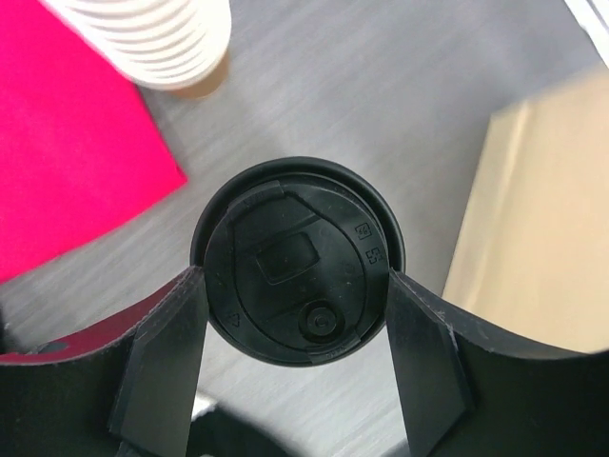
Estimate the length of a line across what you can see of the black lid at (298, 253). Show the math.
Actual size ≈ 8.4 cm
Opposite edges: (268, 161), (332, 359)
Size in the image = √((332 - 268)² + (359 - 161)²) = 208 px
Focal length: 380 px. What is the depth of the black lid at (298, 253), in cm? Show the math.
Distance from the camera = focal length × actual size / size in the image = 380 × 8.4 / 208 = 15.3 cm
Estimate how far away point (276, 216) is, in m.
0.14
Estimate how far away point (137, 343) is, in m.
0.08
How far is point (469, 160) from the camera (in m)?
0.35
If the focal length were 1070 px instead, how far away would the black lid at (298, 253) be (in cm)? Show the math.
Distance from the camera = focal length × actual size / size in the image = 1070 × 8.4 / 208 = 43.2 cm
